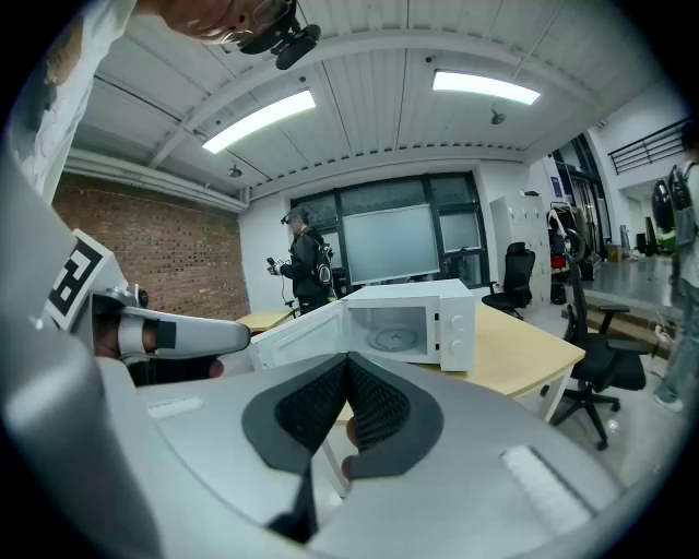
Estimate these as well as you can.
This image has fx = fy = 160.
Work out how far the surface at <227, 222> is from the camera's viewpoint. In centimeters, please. Roughly 276.3 centimeters
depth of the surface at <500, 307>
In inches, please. Roughly 52.7 inches
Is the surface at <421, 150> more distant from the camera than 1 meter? Yes
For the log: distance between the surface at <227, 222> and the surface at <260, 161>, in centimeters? Roughly 145.1 centimeters
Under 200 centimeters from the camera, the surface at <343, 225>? No
